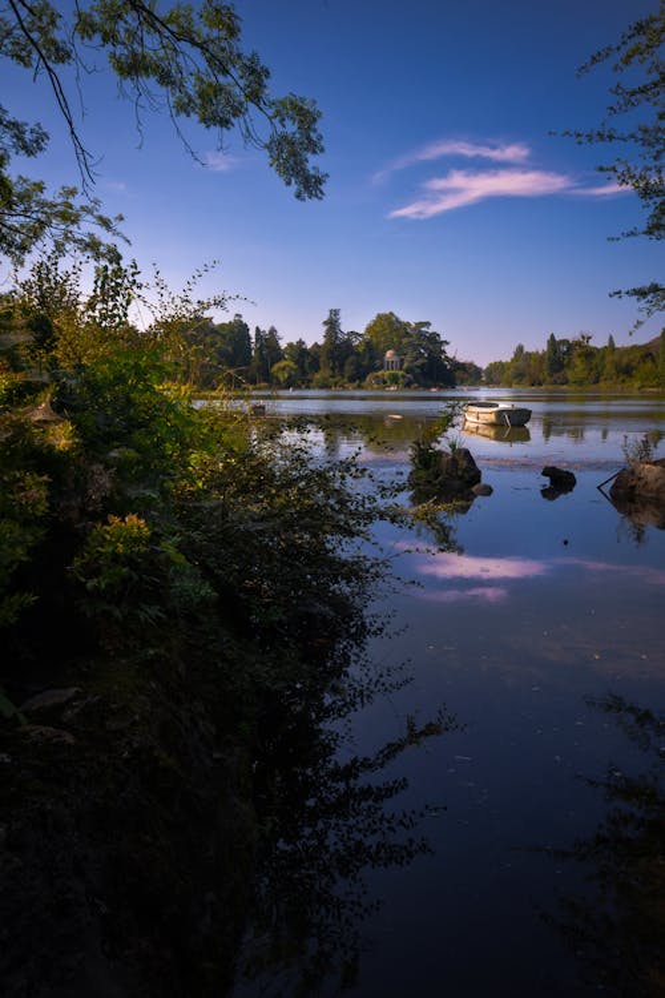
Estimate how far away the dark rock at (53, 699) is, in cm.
304.6
